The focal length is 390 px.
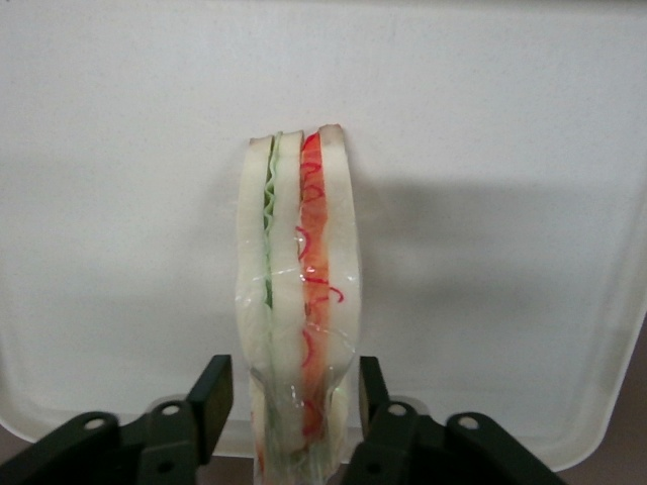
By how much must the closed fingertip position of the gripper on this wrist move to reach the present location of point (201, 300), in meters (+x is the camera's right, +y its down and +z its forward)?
(-0.060, -0.022, 0.063)

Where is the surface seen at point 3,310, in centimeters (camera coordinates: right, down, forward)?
(-19.2, 3.7, 23.3)

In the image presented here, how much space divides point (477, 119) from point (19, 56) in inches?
8.74

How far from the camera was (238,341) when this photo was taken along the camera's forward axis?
0.23 meters

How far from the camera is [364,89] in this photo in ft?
0.61

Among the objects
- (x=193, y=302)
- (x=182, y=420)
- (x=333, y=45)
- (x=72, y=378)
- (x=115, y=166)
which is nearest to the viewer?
(x=182, y=420)

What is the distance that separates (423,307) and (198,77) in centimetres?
16.8

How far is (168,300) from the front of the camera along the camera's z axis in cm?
22.7

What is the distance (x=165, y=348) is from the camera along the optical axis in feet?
0.78

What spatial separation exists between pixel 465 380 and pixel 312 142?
167 mm

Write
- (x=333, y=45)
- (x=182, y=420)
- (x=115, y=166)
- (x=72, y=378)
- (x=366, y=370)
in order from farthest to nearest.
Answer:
(x=72, y=378)
(x=115, y=166)
(x=333, y=45)
(x=366, y=370)
(x=182, y=420)

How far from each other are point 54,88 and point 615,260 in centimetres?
30.2

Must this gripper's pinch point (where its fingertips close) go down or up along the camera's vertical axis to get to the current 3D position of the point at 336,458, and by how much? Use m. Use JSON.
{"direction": "down", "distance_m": 0.025}

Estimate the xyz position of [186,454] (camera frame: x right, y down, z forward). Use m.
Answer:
(-0.032, 0.047, 0.089)

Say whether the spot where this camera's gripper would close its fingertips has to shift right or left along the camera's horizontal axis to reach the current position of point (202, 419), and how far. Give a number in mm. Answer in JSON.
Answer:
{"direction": "left", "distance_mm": 25}

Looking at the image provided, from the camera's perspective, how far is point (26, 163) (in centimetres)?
20.4

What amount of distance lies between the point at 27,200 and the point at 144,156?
0.07 m

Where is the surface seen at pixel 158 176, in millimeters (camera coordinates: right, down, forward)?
(-88, -37, 204)

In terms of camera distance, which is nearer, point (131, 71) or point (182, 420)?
point (182, 420)

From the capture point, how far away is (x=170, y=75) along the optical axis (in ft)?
0.62

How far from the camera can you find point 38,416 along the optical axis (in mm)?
255

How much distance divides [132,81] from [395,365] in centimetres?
20.9

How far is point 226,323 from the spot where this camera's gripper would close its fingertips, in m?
0.08

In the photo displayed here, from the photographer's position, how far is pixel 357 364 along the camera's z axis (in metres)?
0.23

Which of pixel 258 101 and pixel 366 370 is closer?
pixel 366 370

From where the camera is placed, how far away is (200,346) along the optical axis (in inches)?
9.31
